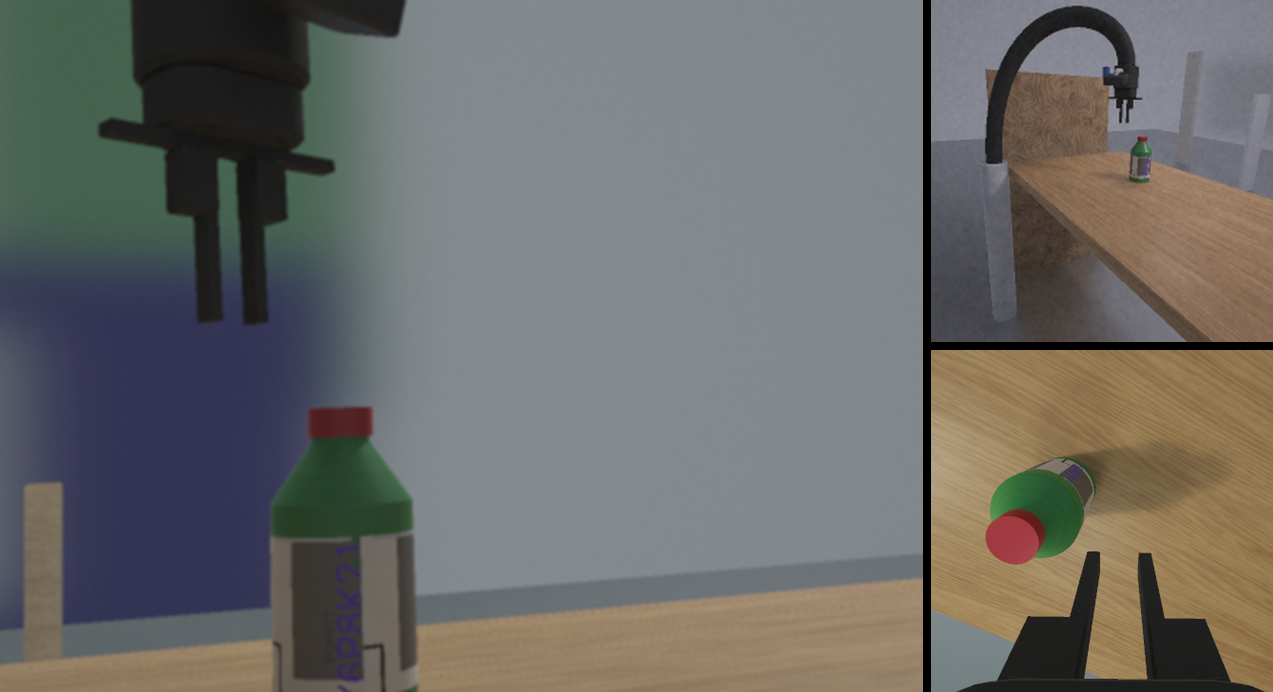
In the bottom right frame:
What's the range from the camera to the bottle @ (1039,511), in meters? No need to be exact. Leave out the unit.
0.18
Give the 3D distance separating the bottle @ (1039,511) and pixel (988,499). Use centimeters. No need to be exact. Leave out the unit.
15
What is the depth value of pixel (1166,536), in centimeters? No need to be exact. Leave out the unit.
30
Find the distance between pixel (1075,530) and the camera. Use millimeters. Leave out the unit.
200
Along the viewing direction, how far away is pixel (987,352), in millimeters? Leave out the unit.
259
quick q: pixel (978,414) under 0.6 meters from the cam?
Yes.
